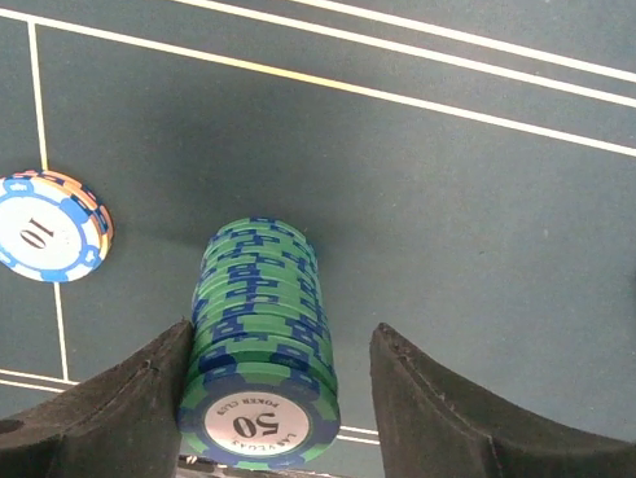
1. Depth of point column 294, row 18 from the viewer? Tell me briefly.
It's about 134mm away.
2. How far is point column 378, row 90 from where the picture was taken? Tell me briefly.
About 145mm from the camera.
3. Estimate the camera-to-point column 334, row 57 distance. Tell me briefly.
I'd estimate 140mm.
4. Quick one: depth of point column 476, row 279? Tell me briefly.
I'd say 183mm.
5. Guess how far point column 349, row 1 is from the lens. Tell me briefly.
Maybe 132mm.
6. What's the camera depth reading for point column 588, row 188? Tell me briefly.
Maybe 163mm.
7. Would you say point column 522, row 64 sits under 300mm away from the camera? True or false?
true
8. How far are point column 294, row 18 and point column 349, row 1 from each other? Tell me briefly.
approx 14mm
